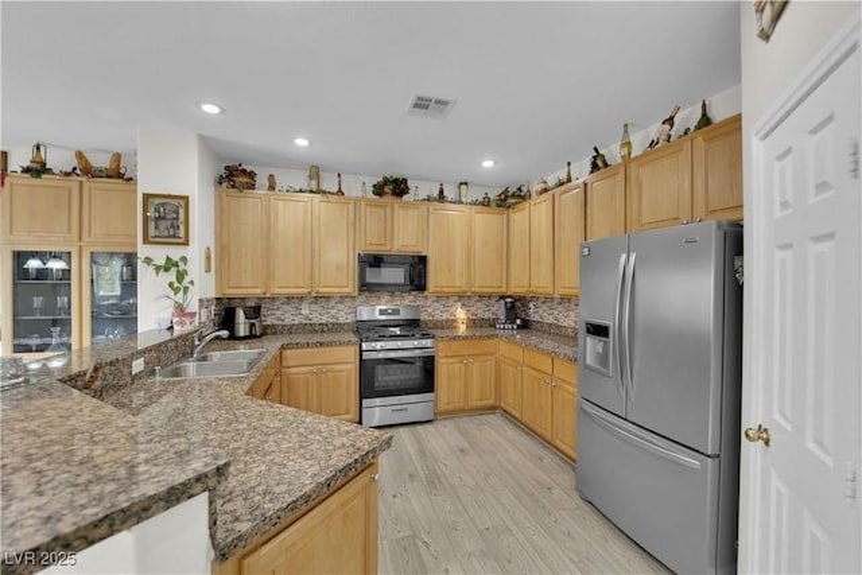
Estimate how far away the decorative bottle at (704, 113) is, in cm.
217.4
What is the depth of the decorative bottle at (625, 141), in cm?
264.6
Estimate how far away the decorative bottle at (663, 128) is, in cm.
240.2
